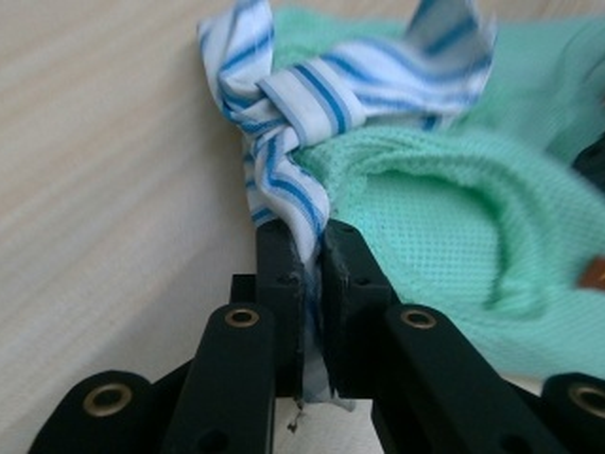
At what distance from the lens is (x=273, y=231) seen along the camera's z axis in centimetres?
9.8

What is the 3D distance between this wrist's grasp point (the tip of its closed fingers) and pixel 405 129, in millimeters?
48

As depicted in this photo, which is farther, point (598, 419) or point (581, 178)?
point (581, 178)

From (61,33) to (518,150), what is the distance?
0.172m

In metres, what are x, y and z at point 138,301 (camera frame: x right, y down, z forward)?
(-0.049, 0.022, 0.119)

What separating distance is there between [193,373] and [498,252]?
0.350 ft

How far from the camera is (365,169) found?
122 mm

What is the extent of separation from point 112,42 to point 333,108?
10.3 cm

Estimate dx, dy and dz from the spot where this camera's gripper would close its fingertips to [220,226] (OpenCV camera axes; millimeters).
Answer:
(-27, -8, 20)

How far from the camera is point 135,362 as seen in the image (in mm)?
112

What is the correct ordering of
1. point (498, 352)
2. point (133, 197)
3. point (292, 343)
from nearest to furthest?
point (292, 343)
point (498, 352)
point (133, 197)

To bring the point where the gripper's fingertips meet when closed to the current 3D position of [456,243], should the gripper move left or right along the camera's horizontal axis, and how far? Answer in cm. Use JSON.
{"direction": "right", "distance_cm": 4.6}

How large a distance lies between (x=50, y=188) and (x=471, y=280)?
0.135m

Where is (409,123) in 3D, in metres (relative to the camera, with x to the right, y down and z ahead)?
(0.033, -0.033, 0.133)

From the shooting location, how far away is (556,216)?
0.130 metres

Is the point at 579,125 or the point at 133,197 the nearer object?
the point at 133,197

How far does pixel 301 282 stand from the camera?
0.080m

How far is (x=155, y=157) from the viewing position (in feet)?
0.457

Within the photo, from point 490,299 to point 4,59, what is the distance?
18.6 centimetres

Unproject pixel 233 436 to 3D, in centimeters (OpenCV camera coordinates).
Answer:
(-0.8, 2.5, 4.8)

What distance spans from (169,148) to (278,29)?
0.225ft

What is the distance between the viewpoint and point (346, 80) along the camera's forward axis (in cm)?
11.8

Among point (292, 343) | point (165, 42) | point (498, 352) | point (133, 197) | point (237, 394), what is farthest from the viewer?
point (165, 42)

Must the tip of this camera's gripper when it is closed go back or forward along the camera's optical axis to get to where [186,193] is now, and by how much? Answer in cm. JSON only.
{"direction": "forward", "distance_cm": 2.2}

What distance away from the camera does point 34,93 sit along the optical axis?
0.140 meters

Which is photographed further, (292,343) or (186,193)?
(186,193)

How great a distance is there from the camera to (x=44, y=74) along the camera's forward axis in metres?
0.143
